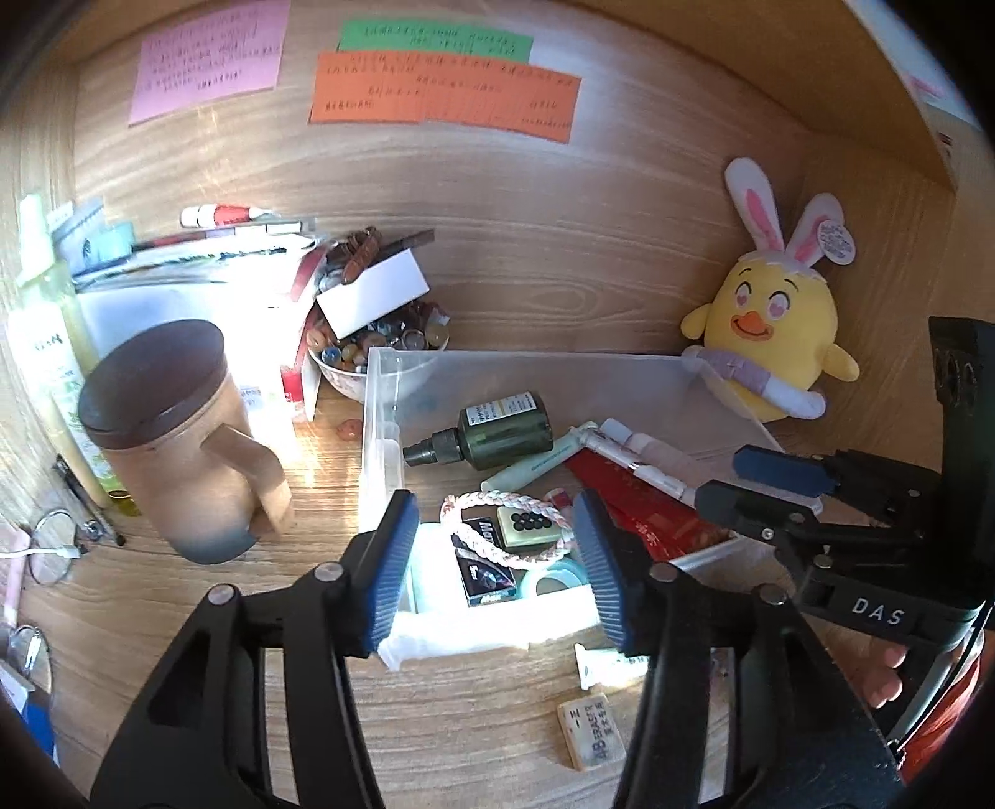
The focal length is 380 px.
[request] What width must the gripper clear to close on the dark green bottle?
a. 0.040 meters
b. 0.019 meters
[reply] a
[request] Say which is nearer to the lens: the yellow plush chick or the mahjong tile.
a. the mahjong tile
b. the yellow plush chick
[reply] a
[request] How long would a straight line from the lidded brown mug at (181, 435) to the dark green bottle at (504, 429) be?
a. 0.174 meters
b. 0.058 meters
c. 0.100 meters
[reply] a
[request] Length of the straight line joining the red packet at (653, 516) and the yellow plush chick at (768, 336)?
a. 0.090 meters
b. 0.340 meters
c. 0.218 meters
d. 0.140 meters
[reply] c
